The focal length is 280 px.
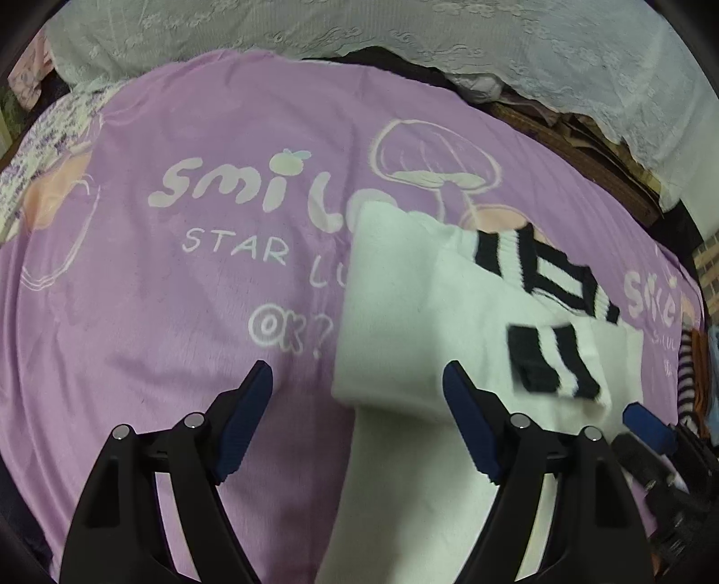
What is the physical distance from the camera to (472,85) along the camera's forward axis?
376 mm

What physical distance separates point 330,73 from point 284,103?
0.408ft

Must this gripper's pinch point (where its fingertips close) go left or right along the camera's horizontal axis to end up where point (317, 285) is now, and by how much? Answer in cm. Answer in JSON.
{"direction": "left", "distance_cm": 2.6}

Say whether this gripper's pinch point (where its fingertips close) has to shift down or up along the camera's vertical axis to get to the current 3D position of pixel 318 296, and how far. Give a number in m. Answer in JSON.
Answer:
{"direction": "up", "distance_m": 0.034}

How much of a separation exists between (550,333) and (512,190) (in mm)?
192

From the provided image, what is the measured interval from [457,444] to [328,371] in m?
0.094

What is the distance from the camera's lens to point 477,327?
0.185 metres

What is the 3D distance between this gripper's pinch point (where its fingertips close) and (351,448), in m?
0.053

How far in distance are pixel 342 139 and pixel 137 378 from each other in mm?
277

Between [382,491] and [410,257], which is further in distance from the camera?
[410,257]

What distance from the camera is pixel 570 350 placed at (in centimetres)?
15.8

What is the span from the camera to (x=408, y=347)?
0.159 m

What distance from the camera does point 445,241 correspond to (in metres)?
0.216

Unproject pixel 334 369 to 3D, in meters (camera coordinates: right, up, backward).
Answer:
(-0.013, -0.042, -0.153)

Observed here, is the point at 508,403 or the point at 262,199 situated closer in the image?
the point at 508,403

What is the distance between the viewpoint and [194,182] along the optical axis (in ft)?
0.658

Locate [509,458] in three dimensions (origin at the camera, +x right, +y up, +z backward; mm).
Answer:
(44, -47, -61)

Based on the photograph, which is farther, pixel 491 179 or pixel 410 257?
pixel 491 179

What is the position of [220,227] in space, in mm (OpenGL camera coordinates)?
(-100, 50, -182)

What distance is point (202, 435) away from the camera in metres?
0.066

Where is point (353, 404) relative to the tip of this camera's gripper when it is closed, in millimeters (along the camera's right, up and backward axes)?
(-2, -25, -15)

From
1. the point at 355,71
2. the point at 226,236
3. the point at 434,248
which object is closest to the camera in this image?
the point at 226,236

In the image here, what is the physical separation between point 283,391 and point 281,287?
2.59 inches

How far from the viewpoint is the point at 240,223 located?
0.186 m

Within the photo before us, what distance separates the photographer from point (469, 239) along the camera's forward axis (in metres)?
0.224

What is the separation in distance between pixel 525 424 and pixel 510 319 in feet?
0.473

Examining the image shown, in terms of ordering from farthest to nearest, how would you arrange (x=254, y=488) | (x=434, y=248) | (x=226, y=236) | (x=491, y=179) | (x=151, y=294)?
(x=491, y=179), (x=434, y=248), (x=226, y=236), (x=151, y=294), (x=254, y=488)
